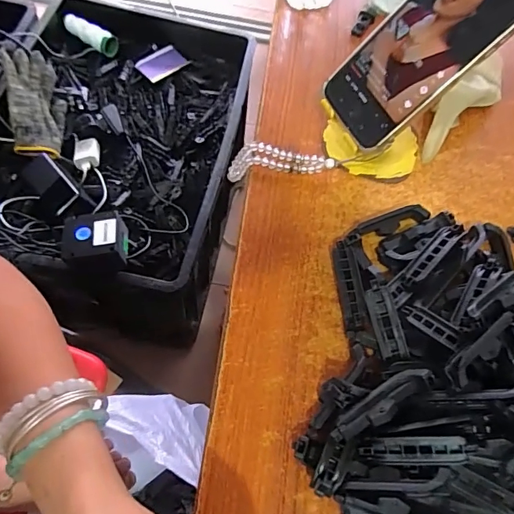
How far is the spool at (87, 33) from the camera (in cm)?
86.5
